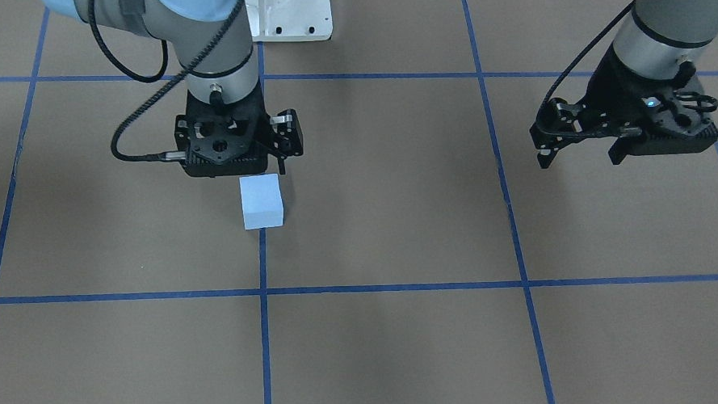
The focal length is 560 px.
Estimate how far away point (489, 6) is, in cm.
110.0
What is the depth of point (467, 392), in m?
0.788
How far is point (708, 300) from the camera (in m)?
0.860
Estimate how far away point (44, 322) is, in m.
0.799
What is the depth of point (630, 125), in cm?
60.9
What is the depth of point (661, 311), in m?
0.850
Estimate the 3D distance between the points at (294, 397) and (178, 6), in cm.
53.6
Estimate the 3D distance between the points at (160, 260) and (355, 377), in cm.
33.7
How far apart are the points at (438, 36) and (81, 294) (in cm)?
77.9
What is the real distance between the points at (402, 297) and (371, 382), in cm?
13.6
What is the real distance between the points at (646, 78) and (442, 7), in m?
0.623
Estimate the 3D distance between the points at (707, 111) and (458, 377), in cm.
45.5
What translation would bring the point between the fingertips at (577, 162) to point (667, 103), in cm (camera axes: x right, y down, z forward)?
0.1, -3.6, -17.1
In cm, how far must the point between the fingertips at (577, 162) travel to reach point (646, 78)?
17.4
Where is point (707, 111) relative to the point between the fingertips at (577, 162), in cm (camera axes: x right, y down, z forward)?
3.1, -2.7, -18.2
